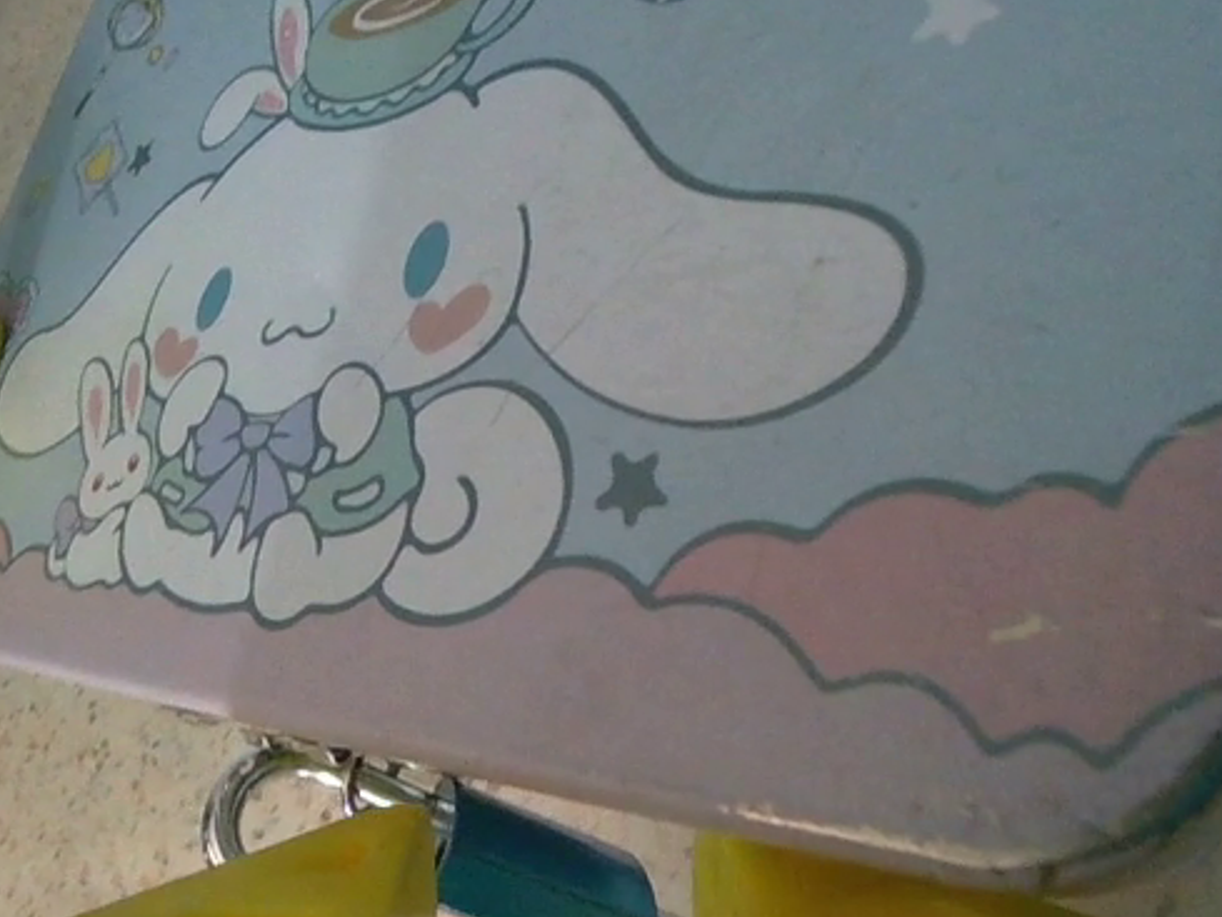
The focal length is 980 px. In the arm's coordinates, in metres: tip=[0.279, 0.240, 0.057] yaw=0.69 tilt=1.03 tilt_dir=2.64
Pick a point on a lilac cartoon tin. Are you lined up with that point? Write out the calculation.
Lilac cartoon tin: pixel (745, 256)
Going straight down, the gripper lands at: (668, 872)
Offset right in the image ≈ 0.033 m
Offset up in the image ≈ 0.037 m
Image right, in the arm's axes = (cos(yaw), sin(yaw)) = (cos(0.69), sin(0.69)) = (0.771, 0.637)
Image up, in the arm's axes = (-sin(yaw), cos(yaw)) = (-0.637, 0.771)
Move = offset right · image right + offset up · image up = 0.033 · (0.771, 0.637) + 0.037 · (-0.637, 0.771) = (0.002, 0.050) m
New position = tip + move = (0.279, 0.240) + (0.002, 0.050) = (0.281, 0.290) m
Distance to move = √(0.002² + 0.050²) = 0.050 m
Lined up (within 0.02 m)? 0.050 ≥ 0.02, so no
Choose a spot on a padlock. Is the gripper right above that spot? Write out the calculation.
Padlock: pixel (551, 878)
Going straight down, the gripper lands at: (668, 872)
Offset right in the image ≈ -0.010 m
Offset up in the image ≈ -0.001 m
Image right, in the arm's axes = (cos(yaw), sin(yaw)) = (cos(0.69), sin(0.69)) = (0.771, 0.637)
Image up, in the arm's axes = (-sin(yaw), cos(yaw)) = (-0.637, 0.771)
Move = offset right · image right + offset up · image up = -0.010 · (0.771, 0.637) + (-0.001) · (-0.637, 0.771) = (-0.007, -0.007) m
New position = tip + move = (0.279, 0.240) + (-0.007, -0.007) = (0.272, 0.233) m
Distance to move = √((-0.007)² + (-0.007)²) = 0.010 m
Lined up (within 0.02 m)? 0.010 < 0.02, so yes
